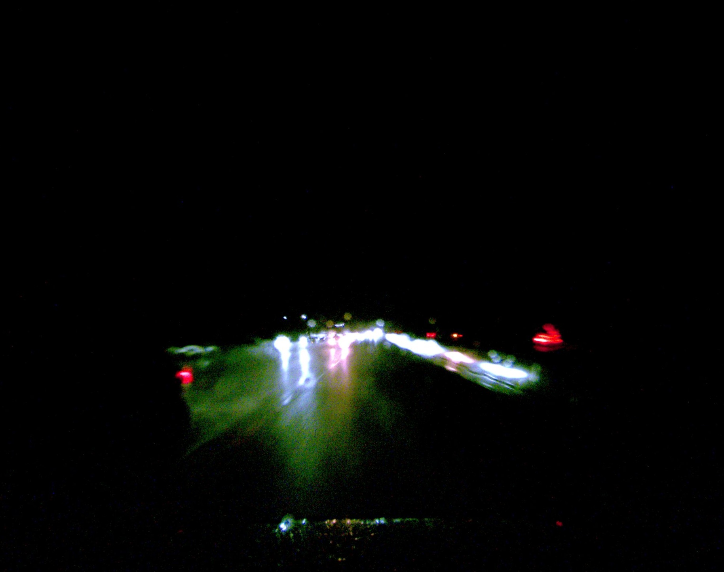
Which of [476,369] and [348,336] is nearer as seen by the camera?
[476,369]

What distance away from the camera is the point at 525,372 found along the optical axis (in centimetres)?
698

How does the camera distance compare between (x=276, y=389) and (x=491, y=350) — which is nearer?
(x=276, y=389)

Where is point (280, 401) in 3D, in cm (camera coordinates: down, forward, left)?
(284, 871, 204)

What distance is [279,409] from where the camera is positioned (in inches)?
304

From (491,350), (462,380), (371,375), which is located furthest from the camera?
(491,350)

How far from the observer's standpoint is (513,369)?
301 inches

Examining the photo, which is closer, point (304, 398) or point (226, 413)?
point (226, 413)

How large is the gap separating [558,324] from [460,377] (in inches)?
2746

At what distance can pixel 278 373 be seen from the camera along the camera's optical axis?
14634 millimetres

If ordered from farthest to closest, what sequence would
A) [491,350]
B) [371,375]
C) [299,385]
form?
[491,350] → [371,375] → [299,385]

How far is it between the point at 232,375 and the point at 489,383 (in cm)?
1072

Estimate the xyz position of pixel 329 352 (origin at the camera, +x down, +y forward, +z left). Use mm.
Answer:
(5190, 27878, 2558)

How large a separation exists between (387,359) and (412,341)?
7.43 meters

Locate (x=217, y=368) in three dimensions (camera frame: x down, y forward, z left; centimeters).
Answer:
(418, 1820, 742)

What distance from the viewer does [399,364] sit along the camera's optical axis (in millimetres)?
17025

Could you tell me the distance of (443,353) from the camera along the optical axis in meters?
15.0

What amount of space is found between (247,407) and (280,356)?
17682 millimetres

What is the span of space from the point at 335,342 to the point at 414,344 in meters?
12.7

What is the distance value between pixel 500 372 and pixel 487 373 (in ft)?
2.66

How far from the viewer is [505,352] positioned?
14.1 meters

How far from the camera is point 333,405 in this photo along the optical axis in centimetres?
786

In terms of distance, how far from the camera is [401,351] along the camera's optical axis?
2609cm
